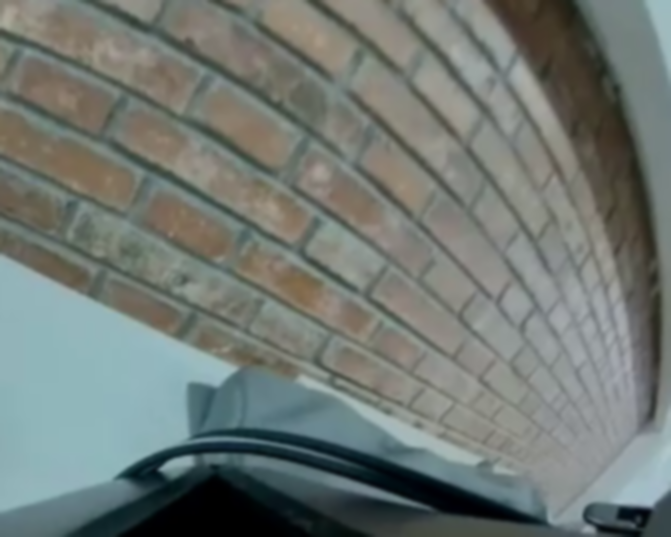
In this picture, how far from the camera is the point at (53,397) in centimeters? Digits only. 13.7
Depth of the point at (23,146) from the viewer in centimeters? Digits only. 22.5
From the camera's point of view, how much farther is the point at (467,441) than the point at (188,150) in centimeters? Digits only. 46.4
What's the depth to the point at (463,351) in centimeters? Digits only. 61.1
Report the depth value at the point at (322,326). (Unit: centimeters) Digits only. 45.9
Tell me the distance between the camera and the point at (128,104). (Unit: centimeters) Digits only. 26.6
